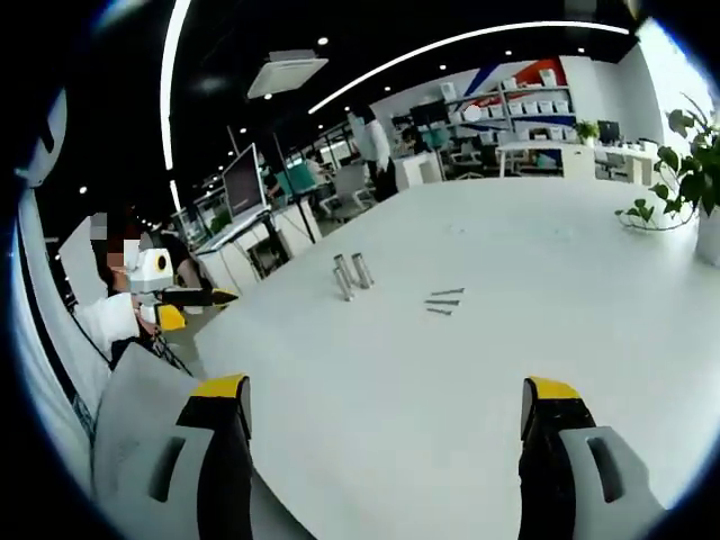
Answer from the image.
1. does the spot at pixel 393,127 sit further than 100 inches away from the lens
Options: Yes | No
Yes
2. I'm wondering how far the spot at pixel 444,429 is from the spot at pixel 288,205.
Options: 93.8 inches | 44.8 inches
93.8 inches
3. Estimate the camera's range to the spot at pixel 194,368.
Options: 26.7 inches | 14.1 inches
14.1 inches
4. Is the spot at pixel 496,163 less than 280 inches away from where the picture was taken?
Options: Yes | No
Yes
5. closest to cam between the spot at pixel 368,248 and the spot at pixel 288,205?
Options: the spot at pixel 288,205 | the spot at pixel 368,248
the spot at pixel 368,248
6. Tell me the distance from the viewpoint to the spot at pixel 444,429.
Options: 11.1 inches | 6.8 inches
6.8 inches
